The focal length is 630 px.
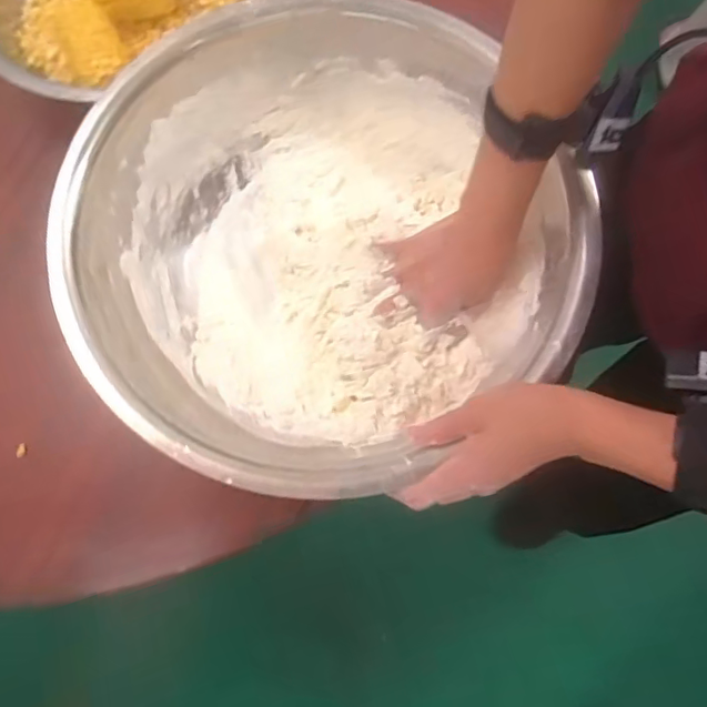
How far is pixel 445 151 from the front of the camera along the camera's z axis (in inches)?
23.90

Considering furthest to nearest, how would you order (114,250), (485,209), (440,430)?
(114,250) > (485,209) > (440,430)

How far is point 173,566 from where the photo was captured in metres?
0.545

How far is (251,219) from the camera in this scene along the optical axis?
2.070 ft

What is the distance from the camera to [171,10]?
2.091ft

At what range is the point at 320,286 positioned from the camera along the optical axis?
566mm

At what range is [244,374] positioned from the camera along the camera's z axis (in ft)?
1.843

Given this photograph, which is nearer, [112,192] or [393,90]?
[112,192]

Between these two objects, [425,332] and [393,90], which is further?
[393,90]

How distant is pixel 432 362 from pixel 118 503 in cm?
30.6

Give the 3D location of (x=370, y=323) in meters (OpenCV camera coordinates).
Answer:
(0.013, -0.027, 0.513)

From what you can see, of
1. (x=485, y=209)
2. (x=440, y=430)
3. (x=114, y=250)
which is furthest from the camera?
(x=114, y=250)

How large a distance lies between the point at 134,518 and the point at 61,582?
0.239ft

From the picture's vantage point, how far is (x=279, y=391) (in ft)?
1.847

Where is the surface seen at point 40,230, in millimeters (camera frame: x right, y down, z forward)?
(-333, -134, 655)

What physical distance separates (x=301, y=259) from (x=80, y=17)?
0.329 meters

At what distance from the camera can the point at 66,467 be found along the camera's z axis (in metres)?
0.571

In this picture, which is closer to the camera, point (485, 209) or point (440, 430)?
point (440, 430)

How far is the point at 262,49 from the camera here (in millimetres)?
564

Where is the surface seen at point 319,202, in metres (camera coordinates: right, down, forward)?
(-0.036, -0.156, 0.624)

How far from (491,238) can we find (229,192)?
277 mm

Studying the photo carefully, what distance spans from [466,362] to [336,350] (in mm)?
110

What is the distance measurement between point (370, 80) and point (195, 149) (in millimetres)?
183
